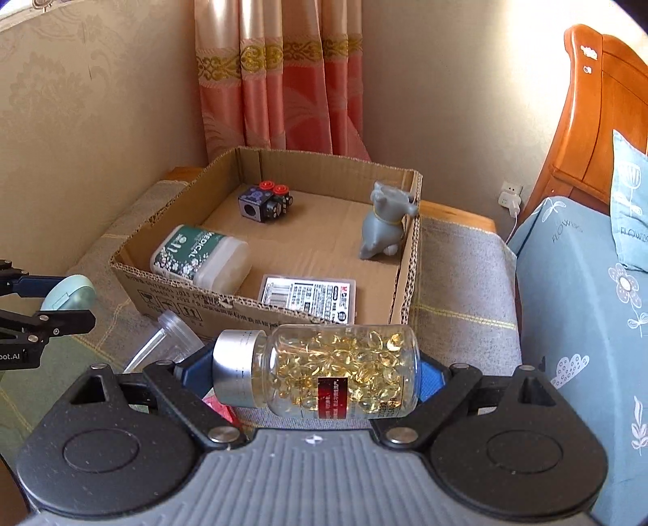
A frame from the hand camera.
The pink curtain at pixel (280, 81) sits 47.8cm from the camera.
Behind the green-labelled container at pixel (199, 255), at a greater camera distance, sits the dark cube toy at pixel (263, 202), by 8.4cm.
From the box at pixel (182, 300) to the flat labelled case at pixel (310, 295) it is 11.0cm.
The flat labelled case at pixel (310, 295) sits 26.7cm from the camera.
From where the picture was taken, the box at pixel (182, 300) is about 22.0cm away.
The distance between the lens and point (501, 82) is 68.1cm.
